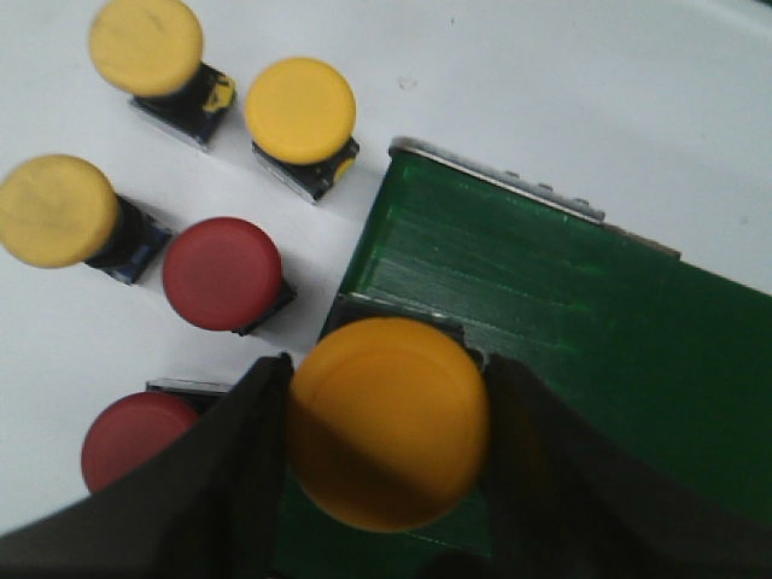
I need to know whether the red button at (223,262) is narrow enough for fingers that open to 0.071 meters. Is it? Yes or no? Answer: Yes.
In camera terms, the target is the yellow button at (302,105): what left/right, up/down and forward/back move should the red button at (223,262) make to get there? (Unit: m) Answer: 0.024 meters to the right / 0.054 meters up / 0.009 meters forward.
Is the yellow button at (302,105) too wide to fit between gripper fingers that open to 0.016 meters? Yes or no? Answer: Yes.
